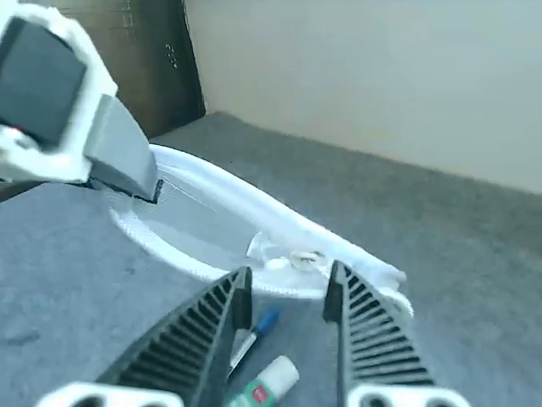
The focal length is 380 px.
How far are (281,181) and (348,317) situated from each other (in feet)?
1.579

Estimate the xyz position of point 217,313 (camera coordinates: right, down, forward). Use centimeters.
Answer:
(-1.7, 3.0, 10.3)

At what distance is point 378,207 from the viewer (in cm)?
49.9

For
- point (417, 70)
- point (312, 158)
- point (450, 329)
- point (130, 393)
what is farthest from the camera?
point (312, 158)

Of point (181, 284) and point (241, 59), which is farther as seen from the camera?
point (241, 59)

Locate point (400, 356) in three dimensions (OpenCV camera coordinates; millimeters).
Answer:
(27, 34, 87)

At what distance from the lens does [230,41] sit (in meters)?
0.735

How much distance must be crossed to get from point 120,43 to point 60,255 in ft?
1.359

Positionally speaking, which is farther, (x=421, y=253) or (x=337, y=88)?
(x=337, y=88)

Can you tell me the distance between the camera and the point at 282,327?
1.111 ft

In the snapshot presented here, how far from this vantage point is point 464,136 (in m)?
0.548

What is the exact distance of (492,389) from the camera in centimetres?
29.0

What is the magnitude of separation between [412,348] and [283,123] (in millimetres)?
703

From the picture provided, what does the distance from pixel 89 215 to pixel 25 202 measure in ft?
0.406

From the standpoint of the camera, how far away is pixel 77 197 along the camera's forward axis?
55.3cm

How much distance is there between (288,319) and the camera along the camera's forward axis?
13.58 inches

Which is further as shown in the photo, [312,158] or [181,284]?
[312,158]

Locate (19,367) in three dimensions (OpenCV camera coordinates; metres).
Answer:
(-0.225, 0.141, 0.327)

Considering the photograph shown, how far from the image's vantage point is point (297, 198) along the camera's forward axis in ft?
1.755

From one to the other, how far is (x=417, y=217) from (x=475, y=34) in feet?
0.776

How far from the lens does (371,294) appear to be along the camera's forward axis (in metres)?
0.110

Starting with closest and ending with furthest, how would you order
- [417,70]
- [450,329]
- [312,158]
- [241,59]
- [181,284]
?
[450,329] → [181,284] → [417,70] → [312,158] → [241,59]

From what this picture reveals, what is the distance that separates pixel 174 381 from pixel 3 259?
48.2cm
